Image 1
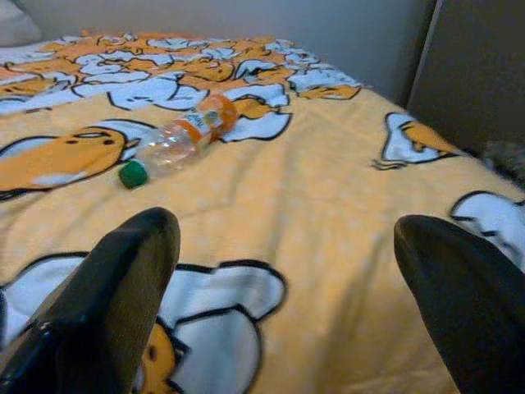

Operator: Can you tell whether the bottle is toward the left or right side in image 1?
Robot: left
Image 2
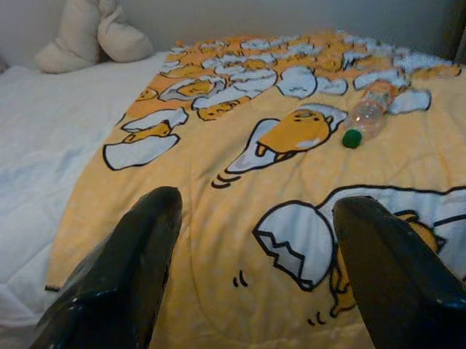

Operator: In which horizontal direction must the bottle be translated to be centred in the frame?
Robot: left
